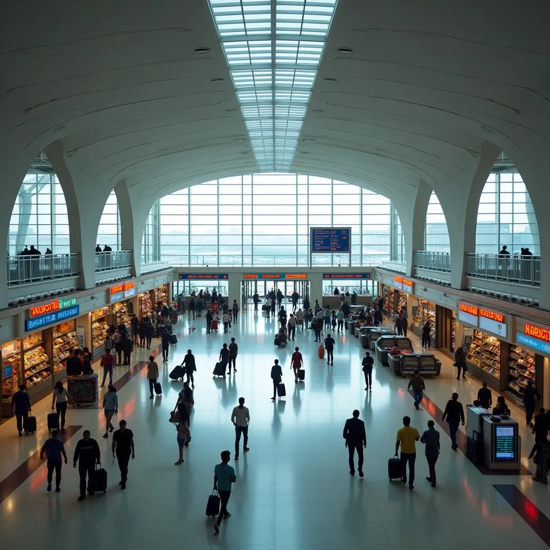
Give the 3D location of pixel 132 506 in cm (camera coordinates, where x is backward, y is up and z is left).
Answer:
(-857, -342, 211)

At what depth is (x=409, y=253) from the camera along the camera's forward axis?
91.6 feet

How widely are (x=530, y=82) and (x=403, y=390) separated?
353 inches

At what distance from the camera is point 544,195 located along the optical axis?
12.2 metres

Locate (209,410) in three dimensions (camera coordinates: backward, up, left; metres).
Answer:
(-13.98, -3.27, 1.57)

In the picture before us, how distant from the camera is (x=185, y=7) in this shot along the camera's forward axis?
9.00 m

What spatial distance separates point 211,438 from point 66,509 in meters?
3.72

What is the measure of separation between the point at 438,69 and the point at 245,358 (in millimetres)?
12951

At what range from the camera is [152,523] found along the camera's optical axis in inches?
316

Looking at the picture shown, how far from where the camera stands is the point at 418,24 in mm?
9164

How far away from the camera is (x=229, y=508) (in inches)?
335

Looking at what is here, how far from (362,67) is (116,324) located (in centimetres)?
1687

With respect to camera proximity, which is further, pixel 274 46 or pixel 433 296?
pixel 433 296

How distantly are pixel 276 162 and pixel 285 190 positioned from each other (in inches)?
342

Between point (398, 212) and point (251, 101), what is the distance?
1501 cm

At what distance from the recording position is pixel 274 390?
588 inches

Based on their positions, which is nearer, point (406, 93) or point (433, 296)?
point (406, 93)

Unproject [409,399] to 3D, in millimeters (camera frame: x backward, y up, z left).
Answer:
(-15203, -3256, -3523)

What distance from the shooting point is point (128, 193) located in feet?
86.7

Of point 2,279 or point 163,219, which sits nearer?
point 2,279

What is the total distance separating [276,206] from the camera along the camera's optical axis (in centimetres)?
4191

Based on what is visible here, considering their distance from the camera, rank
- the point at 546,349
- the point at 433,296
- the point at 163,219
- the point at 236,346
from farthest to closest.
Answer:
1. the point at 163,219
2. the point at 433,296
3. the point at 236,346
4. the point at 546,349

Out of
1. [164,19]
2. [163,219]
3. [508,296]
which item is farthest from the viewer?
[163,219]
